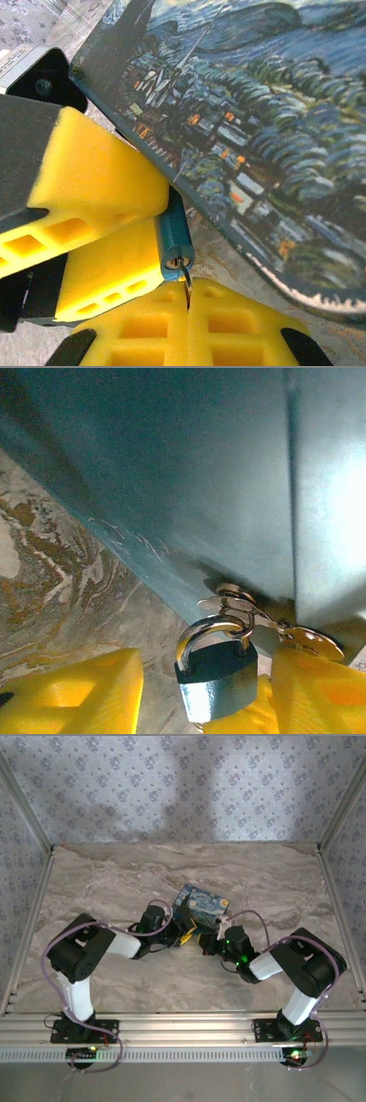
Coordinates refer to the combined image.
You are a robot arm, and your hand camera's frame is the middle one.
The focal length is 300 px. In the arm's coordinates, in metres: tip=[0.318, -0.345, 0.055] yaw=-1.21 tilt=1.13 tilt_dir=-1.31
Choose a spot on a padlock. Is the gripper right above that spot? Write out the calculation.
Padlock: pixel (217, 681)
Going straight down, the gripper lands at: (113, 626)
Error right in the image ≈ -0.007 m, after correcting for the viewing angle (in raw pixels, the point is right of the landing spot)
Error up in the image ≈ 0.004 m
Image right, in the arm's axes = (cos(yaw), sin(yaw)) = (cos(-1.21), sin(-1.21)) = (0.353, -0.936)
Image up, in the arm's axes = (-sin(yaw), cos(yaw)) = (0.936, 0.353)
Move = error right * image right + error up * image up = -0.007 * (0.353, -0.936) + 0.004 * (0.936, 0.353) = (0.001, 0.008) m
Target = tip + move = (0.318, -0.345) + (0.001, 0.008) = (0.319, -0.337) m
Distance to move = sqrt(0.001^2 + 0.008^2) = 0.008 m
Lined up (within 0.02 m)? 0.008 < 0.02, so yes
